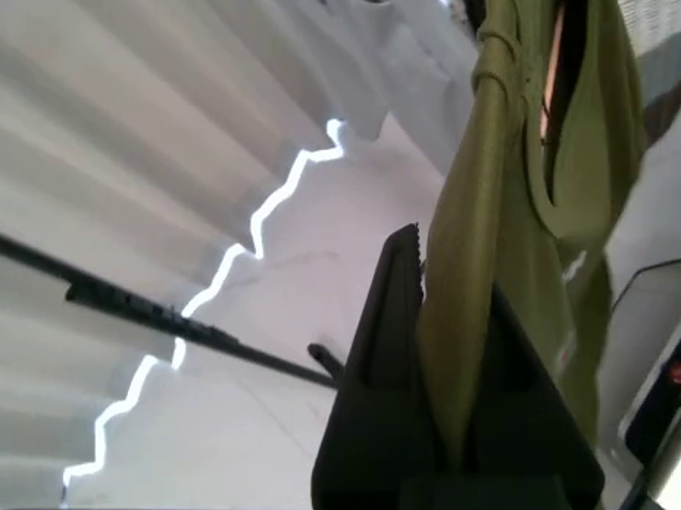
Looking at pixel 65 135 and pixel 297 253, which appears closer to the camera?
pixel 65 135

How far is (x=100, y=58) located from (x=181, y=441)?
1.006 m

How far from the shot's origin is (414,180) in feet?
4.521

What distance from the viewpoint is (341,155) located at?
1579 mm

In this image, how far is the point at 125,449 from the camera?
147.2 cm

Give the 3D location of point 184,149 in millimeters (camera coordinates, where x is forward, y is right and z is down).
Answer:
(1347, -421, -289)

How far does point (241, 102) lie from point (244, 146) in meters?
0.129

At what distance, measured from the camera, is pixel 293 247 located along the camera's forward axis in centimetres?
150.0

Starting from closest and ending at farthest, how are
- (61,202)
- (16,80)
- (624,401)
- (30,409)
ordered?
(624,401), (16,80), (61,202), (30,409)

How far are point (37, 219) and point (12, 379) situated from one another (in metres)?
0.447

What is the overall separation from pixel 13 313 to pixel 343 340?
0.802 m

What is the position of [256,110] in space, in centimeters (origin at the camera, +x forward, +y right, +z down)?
(144.0, -24.3, -42.6)

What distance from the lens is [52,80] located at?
1.073 metres

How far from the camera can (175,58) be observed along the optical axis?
1216 millimetres

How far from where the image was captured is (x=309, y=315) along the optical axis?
136.3 cm

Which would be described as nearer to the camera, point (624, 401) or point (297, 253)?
point (624, 401)

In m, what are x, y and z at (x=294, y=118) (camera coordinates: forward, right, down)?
(1.509, -0.138, -0.426)

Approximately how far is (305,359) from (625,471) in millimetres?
833

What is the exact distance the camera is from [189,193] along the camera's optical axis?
1398 mm

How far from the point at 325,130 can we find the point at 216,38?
45.4cm

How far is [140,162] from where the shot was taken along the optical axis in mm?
1272

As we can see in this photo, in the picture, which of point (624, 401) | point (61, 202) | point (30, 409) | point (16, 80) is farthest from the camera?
point (30, 409)

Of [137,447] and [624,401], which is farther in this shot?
[137,447]
